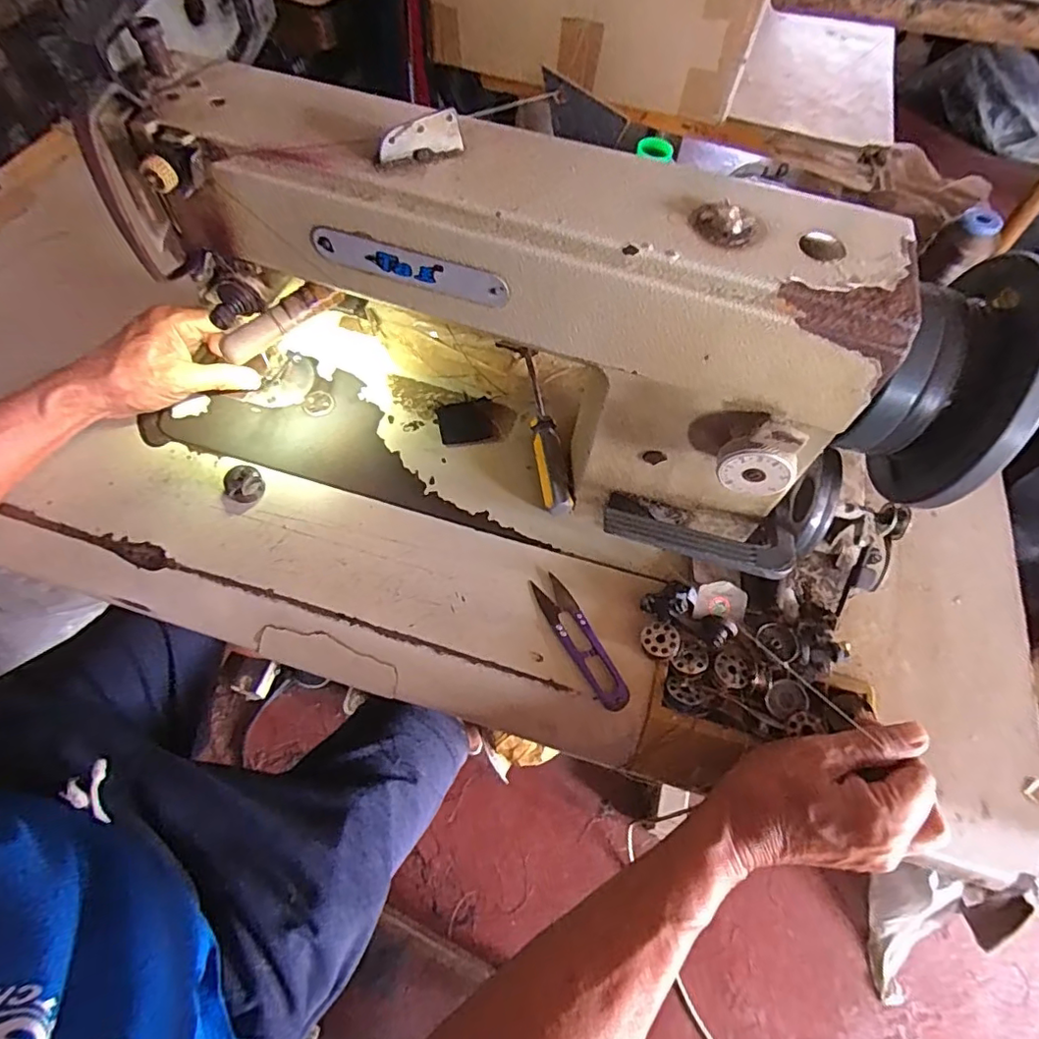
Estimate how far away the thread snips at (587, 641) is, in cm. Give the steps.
Edge pixels: (548, 574), (627, 705)
Physical size across the line of sight ≈ 10.4 cm
Apparent size = sqrt((627 - 548)^2 + (705 - 574)^2) = 153 px
Focal length ≈ 570 px
Distance from the camera = focal length * physical size / apparent size = 570 * 10.4 / 153 = 38.7 cm
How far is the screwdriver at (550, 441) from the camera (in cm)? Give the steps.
Edge pixels: (530, 350), (561, 514)
Physical size across the line of sight ≈ 13.6 cm
Apparent size = sqrt((561 - 530)^2 + (514 - 350)^2) = 167 px
Distance from the camera = focal length * physical size / apparent size = 570 * 13.6 / 167 = 46.4 cm
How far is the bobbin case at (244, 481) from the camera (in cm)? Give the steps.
Edge pixels: (222, 484), (265, 484)
Physical size across the line of sight ≈ 3.2 cm
Apparent size = 265 - 222 = 43 px
Distance from the camera = focal length * physical size / apparent size = 570 * 3.2 / 43 = 42.4 cm
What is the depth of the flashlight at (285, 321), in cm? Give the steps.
Edge pixels: (222, 359), (334, 289)
Physical size across the line of sight ≈ 8.7 cm
Apparent size = sqrt((334 - 222)^2 + (359 - 289)^2) = 132 px
Distance from the camera = focal length * physical size / apparent size = 570 * 8.7 / 132 = 37.6 cm
